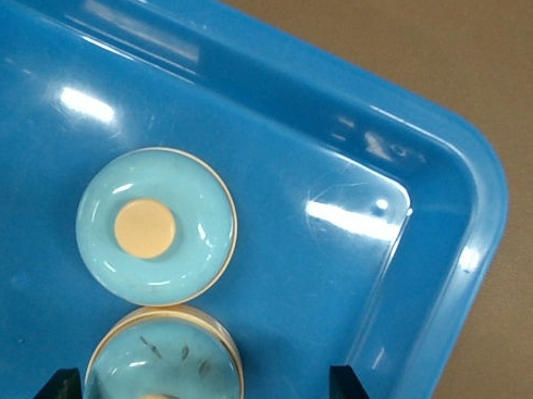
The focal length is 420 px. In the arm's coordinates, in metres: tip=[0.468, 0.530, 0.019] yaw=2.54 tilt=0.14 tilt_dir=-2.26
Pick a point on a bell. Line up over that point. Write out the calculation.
Bell: at (164, 394)
Spot straight below the gripper: (205, 374)
Gap right in the image: about -0.013 m
Gap up in the image: about 0.002 m
Image right, in the arm's axes = (cos(yaw), sin(yaw)) = (cos(2.54), sin(2.54)) = (-0.824, 0.566)
Image up, in the arm's axes = (-sin(yaw), cos(yaw)) = (-0.566, -0.824)
Move = gap right * image right + gap up * image up = -0.013 * (-0.824, 0.566) + 0.002 * (-0.566, -0.824) = (0.010, -0.009) m
Target = tip + move = (0.468, 0.530) + (0.010, -0.009) = (0.478, 0.521) m
Distance to move = sqrt(0.010^2 + (-0.009)^2) = 0.013 m
Lined up before moving (within 0.02 m)? 0.013 < 0.02, so yes
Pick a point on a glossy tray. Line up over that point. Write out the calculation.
Glossy tray: at (426, 241)
Spot straight below the gripper: (205, 374)
Gap right in the image: about 0.091 m
Gap up in the image: about 0.050 m
Image right, in the arm's axes = (cos(yaw), sin(yaw)) = (cos(2.54), sin(2.54)) = (-0.824, 0.566)
Image up, in the arm's axes = (-sin(yaw), cos(yaw)) = (-0.566, -0.824)
Move = gap right * image right + gap up * image up = 0.091 * (-0.824, 0.566) + 0.050 * (-0.566, -0.824) = (-0.103, 0.010) m
Target = tip + move = (0.468, 0.530) + (-0.103, 0.010) = (0.365, 0.540) m
Distance to move = sqrt((-0.103)^2 + 0.010^2) = 0.103 m
Lined up before moving (within 0.02 m)? 0.103 >= 0.02, so no
